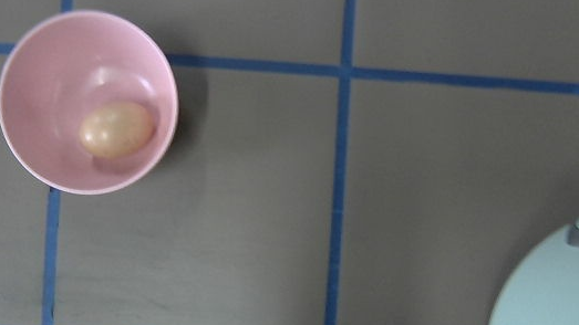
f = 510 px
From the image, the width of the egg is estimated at 58 mm.
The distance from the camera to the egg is 405 mm.
